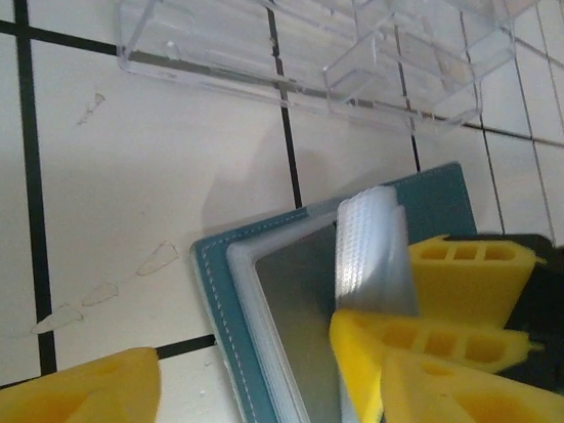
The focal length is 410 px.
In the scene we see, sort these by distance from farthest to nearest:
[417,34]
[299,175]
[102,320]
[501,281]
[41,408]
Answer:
1. [417,34]
2. [299,175]
3. [501,281]
4. [102,320]
5. [41,408]

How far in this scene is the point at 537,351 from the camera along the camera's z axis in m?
0.109

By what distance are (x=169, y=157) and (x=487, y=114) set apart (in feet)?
0.902

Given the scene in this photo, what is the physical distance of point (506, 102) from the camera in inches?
13.77

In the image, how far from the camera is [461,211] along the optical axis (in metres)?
0.242

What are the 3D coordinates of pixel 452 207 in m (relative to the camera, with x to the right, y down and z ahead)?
(0.098, -0.002, 0.236)

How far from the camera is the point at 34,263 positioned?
106mm

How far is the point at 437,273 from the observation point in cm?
16.0

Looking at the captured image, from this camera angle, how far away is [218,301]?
5.31 inches

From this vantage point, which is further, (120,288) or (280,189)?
(280,189)

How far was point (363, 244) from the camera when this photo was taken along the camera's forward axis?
0.144m

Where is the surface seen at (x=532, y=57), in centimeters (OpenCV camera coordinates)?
(25.1, -15.4, 41.9)

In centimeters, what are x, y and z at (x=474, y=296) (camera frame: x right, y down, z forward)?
(7.3, 3.2, 15.5)

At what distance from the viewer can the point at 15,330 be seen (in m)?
0.101

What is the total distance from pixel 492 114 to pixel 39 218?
330 millimetres

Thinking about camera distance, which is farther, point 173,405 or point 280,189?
point 280,189

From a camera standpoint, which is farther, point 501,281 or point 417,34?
point 417,34

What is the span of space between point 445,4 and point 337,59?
6.08 inches

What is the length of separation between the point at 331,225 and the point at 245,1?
103 millimetres

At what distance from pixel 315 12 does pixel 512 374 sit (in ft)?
0.583

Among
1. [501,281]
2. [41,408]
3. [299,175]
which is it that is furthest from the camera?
[299,175]

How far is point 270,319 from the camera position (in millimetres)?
137

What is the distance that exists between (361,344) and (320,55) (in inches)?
5.49
